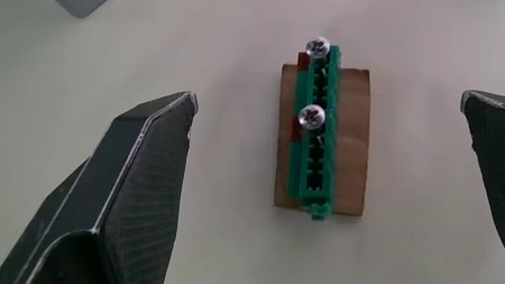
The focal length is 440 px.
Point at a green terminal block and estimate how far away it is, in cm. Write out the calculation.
Location: (311, 168)
Endpoints: (309, 213), (317, 39)
Size in pixels = sqrt((317 - 309)**2 + (213 - 39)**2) = 174 px
Real size ~ 4.8 cm
Depth = focal length * real size / size in pixels = 440 * 4.8 / 174 = 12.1 cm
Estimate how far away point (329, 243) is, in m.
0.12
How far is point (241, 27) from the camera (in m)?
0.15
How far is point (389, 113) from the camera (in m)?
0.14
